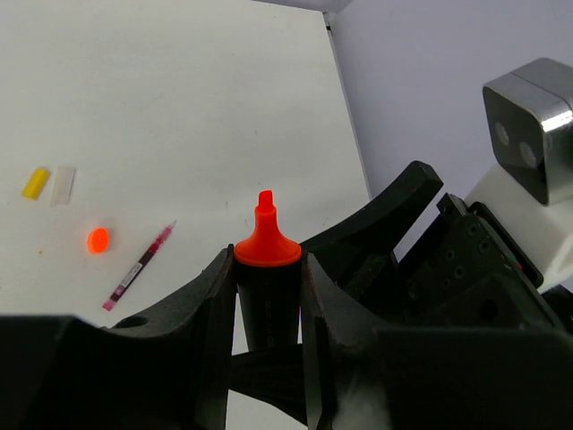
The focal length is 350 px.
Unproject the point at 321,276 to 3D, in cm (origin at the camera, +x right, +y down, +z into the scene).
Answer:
(1.2, 1.9, 11.4)

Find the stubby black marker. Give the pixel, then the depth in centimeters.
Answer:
(268, 309), 14.2 centimeters

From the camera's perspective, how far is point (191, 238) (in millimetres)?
441

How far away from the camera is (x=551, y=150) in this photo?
0.110m

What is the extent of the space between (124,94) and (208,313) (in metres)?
0.408

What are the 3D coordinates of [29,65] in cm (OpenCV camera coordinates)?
(-26.5, -15.6, 35.8)

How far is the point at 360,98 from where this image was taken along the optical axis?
67.2 centimetres

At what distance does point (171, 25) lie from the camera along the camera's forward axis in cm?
45.5

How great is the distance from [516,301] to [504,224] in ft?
0.143

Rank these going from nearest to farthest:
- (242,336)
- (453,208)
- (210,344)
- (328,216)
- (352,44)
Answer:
(210,344) → (453,208) → (242,336) → (328,216) → (352,44)

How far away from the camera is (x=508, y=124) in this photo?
12.8 cm

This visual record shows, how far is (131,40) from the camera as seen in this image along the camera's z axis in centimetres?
42.3

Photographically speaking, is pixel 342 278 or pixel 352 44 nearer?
pixel 342 278

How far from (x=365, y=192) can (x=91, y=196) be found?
449mm

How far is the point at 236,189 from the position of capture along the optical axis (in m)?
0.487

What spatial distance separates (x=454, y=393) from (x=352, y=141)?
638 millimetres

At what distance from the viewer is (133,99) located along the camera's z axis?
41.7cm

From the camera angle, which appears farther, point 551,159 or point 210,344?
point 551,159
